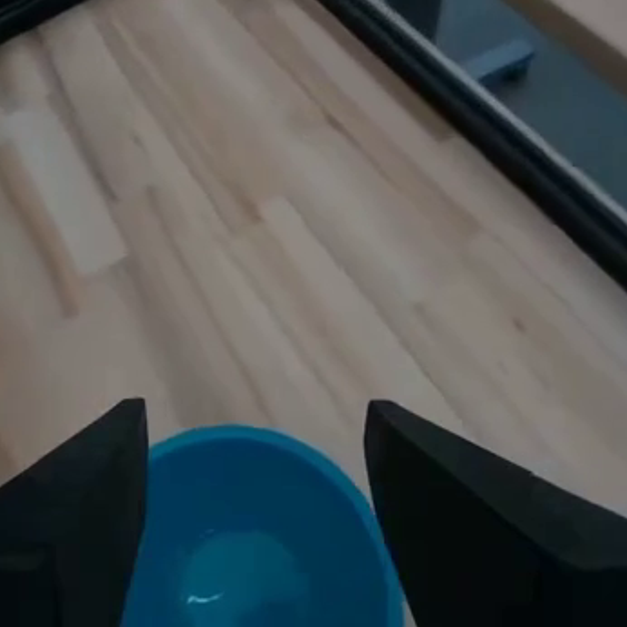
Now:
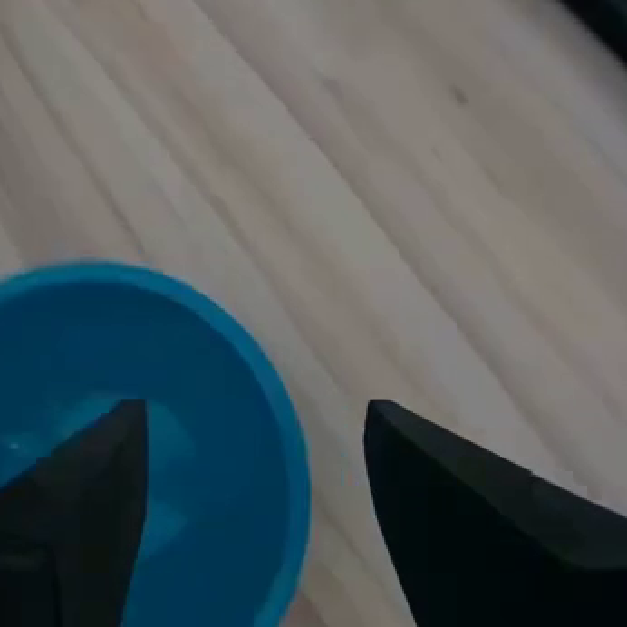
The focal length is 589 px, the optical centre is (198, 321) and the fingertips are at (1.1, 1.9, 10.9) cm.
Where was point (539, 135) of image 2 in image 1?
[583, 357]
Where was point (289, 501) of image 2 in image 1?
[386, 621]
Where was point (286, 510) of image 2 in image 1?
[383, 626]
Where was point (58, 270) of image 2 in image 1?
[207, 431]
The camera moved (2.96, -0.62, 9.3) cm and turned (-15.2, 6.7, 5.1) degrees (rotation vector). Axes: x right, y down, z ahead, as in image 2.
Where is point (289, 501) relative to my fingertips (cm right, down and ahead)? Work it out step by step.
In image 1: (386, 621)
Lens distortion: small
Corrected for the turn = (386, 621) rotated by (15.2, -6.7, -5.1) degrees = (316, 426)
Disparity in y = 426 - 501 = -75 px
Pixels from centre = 426 - 321 = 105 px
Depth = (focal length * move down - pixels from centre * move ahead) / disparity = (589 * (-0.62) - 105 * 9.3) / (-75) = (-365.18 - 976.5) / (-75) = -1341.68 / (-75) = 17.9 cm
Right of the camera = (x - centre x) * depth / focal length = (289 - 198) * 17.9 / 589 = 2.8 cm
Down from the camera = (y - centre y) * depth / focal length = (501 - 321) * 17.9 / 589 = 5.5 cm
Offset = (right, down, depth) - fingertips = (2.8, 5.5, 17.9) - (1.1, 1.9, 10.9) = (1.7, 3.6, 7.0) cm
Would the fingertips close on that exact spot? no
